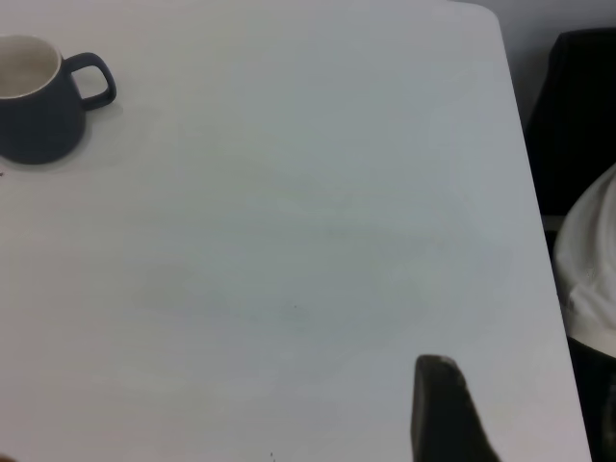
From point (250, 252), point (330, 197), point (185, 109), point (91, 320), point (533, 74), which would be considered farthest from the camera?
point (533, 74)

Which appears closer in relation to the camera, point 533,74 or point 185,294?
point 185,294

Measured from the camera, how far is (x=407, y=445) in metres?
0.45

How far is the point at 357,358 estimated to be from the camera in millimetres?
484

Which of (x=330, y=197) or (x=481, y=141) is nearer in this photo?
(x=330, y=197)

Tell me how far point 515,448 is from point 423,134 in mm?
317

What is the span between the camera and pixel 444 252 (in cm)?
54.4

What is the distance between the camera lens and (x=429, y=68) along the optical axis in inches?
26.34

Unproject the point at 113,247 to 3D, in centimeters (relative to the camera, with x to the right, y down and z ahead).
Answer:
(-16.7, 1.0, 51.7)

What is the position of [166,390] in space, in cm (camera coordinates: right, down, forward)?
(-10.5, 12.0, 45.7)

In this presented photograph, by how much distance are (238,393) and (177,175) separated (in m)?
0.22

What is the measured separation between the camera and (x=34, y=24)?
2.127 ft

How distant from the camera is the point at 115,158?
1.857 ft

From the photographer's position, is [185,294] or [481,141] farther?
[481,141]

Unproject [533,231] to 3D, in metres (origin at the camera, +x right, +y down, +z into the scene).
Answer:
(0.221, -0.004, 0.565)

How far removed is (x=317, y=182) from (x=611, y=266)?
1.264 feet

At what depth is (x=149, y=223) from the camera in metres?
0.53

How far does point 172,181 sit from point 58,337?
174mm

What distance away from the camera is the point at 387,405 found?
46.6 centimetres

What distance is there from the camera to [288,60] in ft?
2.15

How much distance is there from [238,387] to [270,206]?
17.4cm

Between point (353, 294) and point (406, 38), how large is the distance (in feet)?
1.12

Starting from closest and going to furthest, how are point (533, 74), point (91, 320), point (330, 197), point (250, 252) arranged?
point (91, 320)
point (250, 252)
point (330, 197)
point (533, 74)
